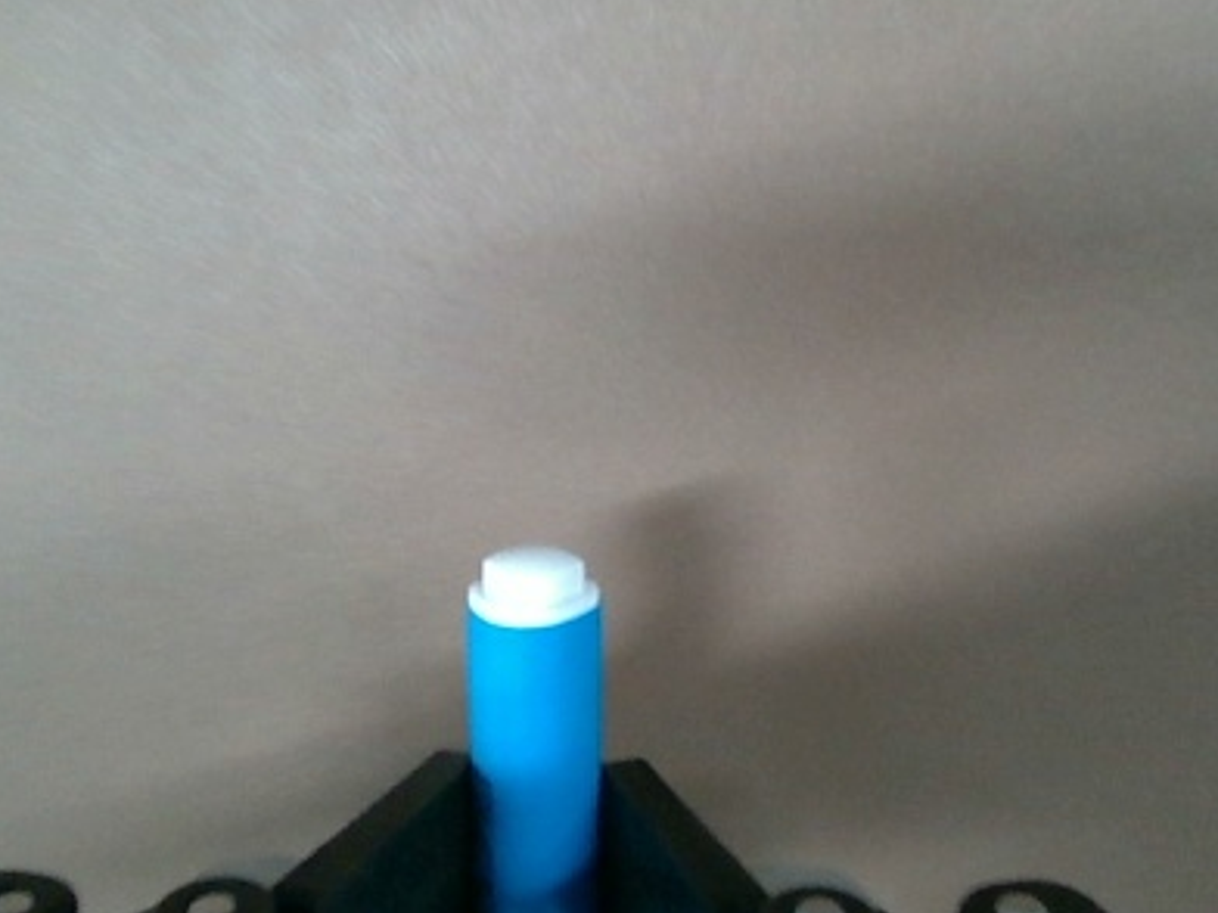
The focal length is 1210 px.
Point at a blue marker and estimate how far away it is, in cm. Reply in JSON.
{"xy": [535, 607], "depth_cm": 14.0}
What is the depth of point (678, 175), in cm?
17.0
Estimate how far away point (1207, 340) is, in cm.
16.6
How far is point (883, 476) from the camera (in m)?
0.17
